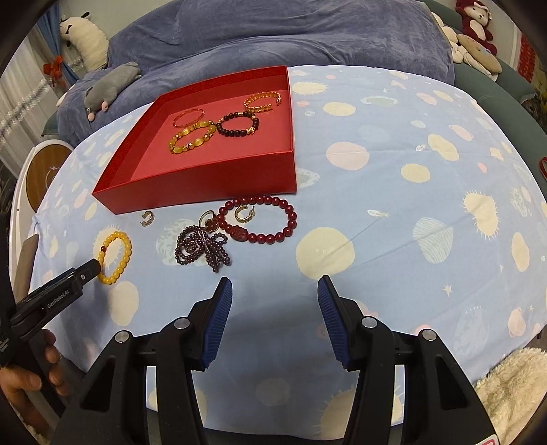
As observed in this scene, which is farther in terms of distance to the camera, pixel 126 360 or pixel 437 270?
pixel 437 270

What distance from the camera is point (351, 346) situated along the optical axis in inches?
2.66

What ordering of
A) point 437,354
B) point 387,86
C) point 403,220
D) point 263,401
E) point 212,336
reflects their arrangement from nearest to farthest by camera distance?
point 437,354 → point 212,336 → point 263,401 → point 403,220 → point 387,86

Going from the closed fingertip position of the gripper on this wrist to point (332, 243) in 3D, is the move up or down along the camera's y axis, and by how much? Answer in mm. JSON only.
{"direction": "up", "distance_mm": 26}

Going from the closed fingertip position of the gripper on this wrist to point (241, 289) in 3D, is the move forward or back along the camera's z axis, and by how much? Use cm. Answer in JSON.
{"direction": "forward", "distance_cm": 2.9}

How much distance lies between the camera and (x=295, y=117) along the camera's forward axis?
25.8cm

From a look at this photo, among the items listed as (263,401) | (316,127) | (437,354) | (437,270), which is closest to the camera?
(437,354)

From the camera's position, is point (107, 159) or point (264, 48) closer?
point (107, 159)

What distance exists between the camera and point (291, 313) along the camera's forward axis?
0.471ft

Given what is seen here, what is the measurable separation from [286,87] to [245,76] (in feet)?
0.231

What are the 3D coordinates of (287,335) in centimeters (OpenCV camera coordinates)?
(0.9, 7.4, 13.6)

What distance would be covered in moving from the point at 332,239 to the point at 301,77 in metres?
0.348

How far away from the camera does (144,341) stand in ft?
0.224

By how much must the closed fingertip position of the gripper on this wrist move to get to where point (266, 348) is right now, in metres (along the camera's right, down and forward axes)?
(-0.007, 0.047, 0.004)

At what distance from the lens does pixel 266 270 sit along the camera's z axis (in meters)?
0.163

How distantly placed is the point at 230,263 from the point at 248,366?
0.083 meters

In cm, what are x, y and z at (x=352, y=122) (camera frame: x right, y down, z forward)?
(10.3, -14.2, 24.0)

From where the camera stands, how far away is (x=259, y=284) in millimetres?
158

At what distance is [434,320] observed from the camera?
11.8 cm

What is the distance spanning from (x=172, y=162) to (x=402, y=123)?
1.054 feet

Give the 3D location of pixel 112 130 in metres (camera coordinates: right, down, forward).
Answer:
(-0.440, -0.272, 0.401)

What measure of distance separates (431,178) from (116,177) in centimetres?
39.2

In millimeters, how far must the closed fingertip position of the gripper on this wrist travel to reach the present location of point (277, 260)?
39

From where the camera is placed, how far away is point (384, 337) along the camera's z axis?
0.215ft

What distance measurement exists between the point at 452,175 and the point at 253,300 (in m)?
0.257

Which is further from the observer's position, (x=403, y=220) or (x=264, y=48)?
(x=264, y=48)

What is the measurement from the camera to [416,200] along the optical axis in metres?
0.171
